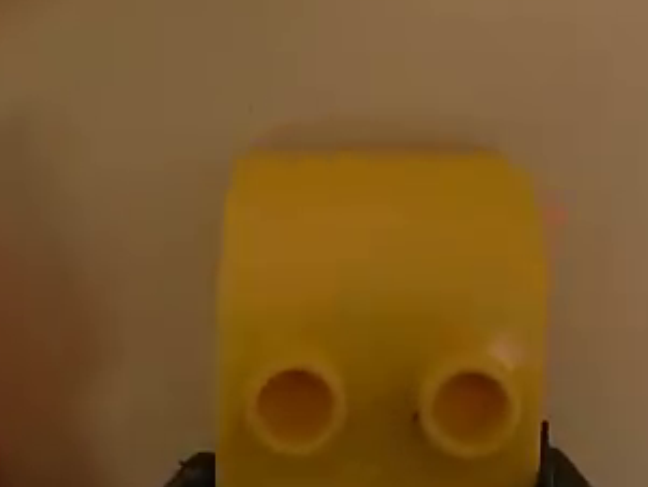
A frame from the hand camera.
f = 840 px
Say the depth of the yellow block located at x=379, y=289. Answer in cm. 8.1 cm
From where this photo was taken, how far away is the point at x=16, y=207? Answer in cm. 10.3 cm
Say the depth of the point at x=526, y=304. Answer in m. 0.082 m
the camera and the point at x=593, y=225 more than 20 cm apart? No
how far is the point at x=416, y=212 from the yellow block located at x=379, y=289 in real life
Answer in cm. 1.0 cm
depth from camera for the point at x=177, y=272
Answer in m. 0.104 m
